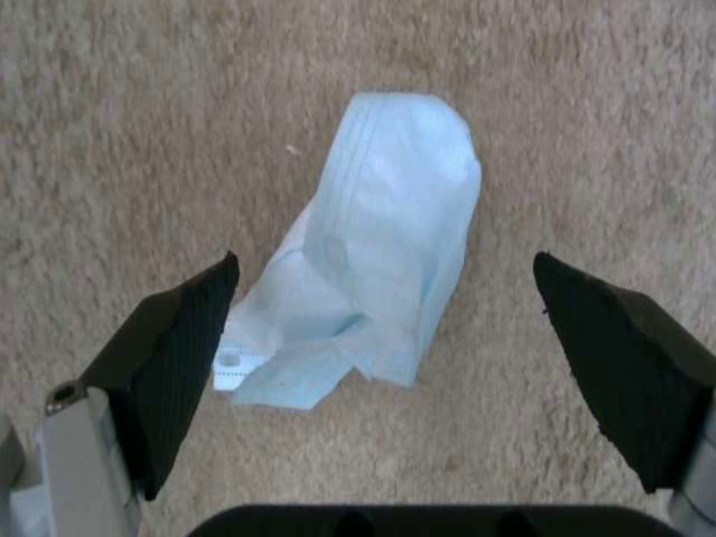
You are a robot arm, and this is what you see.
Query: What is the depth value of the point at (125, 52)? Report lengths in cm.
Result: around 13.4 centimeters
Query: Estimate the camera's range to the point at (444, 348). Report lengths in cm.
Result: around 15.1 centimeters
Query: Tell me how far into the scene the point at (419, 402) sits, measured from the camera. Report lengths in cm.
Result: around 15.3 centimeters
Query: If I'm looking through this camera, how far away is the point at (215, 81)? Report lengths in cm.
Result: around 13.7 centimeters
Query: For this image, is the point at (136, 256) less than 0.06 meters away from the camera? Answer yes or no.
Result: no
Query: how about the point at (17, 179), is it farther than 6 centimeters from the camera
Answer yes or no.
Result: yes
